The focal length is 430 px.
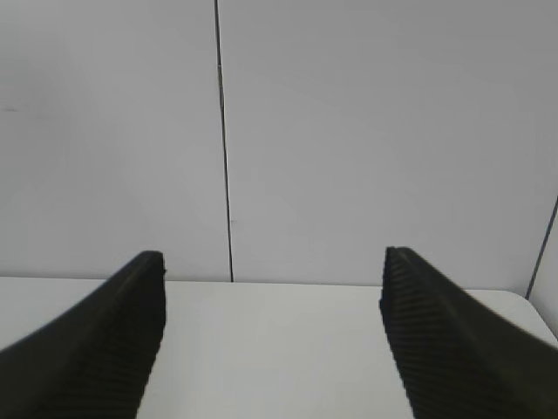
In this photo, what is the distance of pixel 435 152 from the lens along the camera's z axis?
46.8cm

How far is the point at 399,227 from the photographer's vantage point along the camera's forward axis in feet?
1.68

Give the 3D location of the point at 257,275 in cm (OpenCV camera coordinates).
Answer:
(-3.0, 10.6, 55.3)

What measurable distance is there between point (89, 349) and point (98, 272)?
0.54 m

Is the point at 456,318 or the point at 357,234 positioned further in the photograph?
the point at 357,234

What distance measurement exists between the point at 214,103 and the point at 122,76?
0.10 metres

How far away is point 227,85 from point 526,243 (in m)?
0.39

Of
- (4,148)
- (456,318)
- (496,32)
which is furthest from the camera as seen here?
(4,148)

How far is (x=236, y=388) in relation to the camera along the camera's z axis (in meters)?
0.41

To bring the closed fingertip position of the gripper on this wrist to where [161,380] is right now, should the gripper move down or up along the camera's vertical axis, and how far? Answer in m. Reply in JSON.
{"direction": "down", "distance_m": 0.154}

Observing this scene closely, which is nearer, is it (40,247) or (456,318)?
(456,318)

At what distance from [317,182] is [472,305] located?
1.330 feet

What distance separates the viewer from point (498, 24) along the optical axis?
0.41 metres

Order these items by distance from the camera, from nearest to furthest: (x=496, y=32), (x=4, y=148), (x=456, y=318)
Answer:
(x=456, y=318), (x=496, y=32), (x=4, y=148)

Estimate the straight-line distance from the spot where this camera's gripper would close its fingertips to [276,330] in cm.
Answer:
37.4

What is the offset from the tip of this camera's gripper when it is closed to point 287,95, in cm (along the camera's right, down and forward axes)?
(0.8, -12.8, 32.8)

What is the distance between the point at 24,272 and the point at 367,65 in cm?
50.1

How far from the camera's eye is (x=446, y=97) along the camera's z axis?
44.3cm

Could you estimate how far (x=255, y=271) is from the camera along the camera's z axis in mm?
551

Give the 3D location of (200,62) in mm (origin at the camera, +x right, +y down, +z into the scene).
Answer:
(-83, -134, 438)

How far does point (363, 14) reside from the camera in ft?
1.35

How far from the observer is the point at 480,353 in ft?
0.23

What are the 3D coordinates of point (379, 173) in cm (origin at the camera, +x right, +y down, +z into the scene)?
(11.1, -2.3, 48.2)

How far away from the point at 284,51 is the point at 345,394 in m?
0.34

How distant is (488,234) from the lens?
0.51 meters

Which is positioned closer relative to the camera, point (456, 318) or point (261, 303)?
point (456, 318)

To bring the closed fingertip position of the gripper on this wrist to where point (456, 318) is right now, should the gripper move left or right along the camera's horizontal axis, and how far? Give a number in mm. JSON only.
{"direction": "right", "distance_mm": 35}
